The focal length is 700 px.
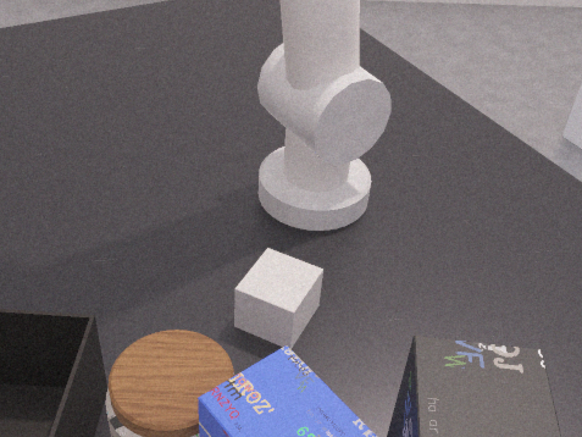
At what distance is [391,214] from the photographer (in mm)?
765

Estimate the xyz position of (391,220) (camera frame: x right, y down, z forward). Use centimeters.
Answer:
(10.9, 0.2, 75.7)

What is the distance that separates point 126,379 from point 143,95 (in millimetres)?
547

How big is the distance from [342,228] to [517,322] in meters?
0.202

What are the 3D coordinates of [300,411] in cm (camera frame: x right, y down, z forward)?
(0.5, 10.6, 38.3)

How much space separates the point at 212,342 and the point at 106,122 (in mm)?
473

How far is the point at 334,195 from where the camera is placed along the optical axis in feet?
2.383

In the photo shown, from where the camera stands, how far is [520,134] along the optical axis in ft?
7.373

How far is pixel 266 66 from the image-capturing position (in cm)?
69.4

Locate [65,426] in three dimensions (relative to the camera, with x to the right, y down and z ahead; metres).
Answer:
(-0.146, 0.135, 0.459)

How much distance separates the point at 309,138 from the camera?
2.160ft

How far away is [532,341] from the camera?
636 mm

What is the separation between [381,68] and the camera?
3.349 ft

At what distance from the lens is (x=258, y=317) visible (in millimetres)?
606

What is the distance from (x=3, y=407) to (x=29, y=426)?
0.098ft

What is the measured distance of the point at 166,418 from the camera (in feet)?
1.401

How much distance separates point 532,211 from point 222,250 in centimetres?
35.3
